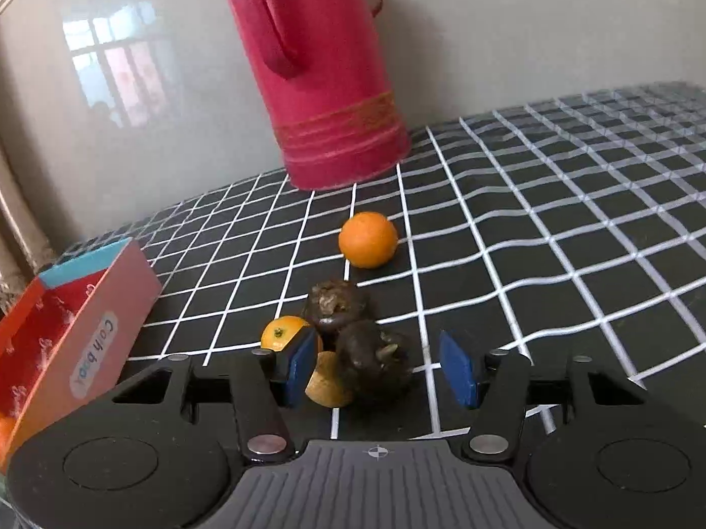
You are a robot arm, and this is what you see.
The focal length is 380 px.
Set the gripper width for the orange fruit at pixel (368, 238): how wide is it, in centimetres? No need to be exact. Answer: Something like 4 centimetres.
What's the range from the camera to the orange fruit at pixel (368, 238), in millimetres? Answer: 233 millimetres or so.
